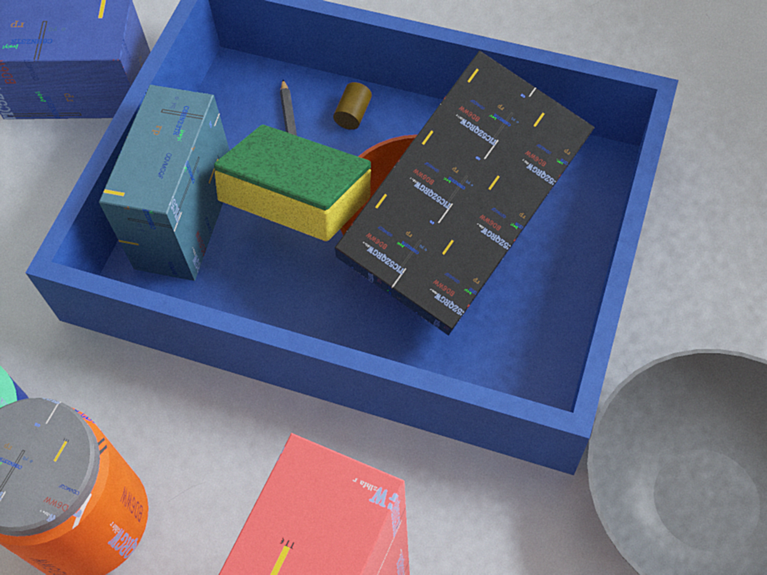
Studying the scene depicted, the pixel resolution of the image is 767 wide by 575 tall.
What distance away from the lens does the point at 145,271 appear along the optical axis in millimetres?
781

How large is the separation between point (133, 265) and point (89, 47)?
180 millimetres

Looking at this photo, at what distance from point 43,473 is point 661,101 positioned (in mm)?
504

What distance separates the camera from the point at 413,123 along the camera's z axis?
0.840 metres

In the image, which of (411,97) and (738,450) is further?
(411,97)

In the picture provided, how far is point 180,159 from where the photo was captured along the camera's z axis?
0.711 meters

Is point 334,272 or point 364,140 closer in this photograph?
point 334,272

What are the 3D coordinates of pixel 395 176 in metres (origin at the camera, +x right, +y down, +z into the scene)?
(0.008, -0.078, 0.699)

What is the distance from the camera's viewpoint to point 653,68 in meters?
0.862

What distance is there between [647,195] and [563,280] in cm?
9.4

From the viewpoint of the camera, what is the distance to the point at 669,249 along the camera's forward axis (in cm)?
77.6

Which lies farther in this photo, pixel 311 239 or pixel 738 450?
pixel 311 239

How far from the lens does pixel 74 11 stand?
0.817 m

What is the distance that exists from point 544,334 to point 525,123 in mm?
156

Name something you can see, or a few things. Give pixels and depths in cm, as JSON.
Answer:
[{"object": "cylinder", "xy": [352, 105], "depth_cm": 82.2}]

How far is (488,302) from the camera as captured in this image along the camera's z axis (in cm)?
75.7

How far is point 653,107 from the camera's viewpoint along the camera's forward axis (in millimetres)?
749

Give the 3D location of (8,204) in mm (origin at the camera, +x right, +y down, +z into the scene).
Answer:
(-306, -68, 819)
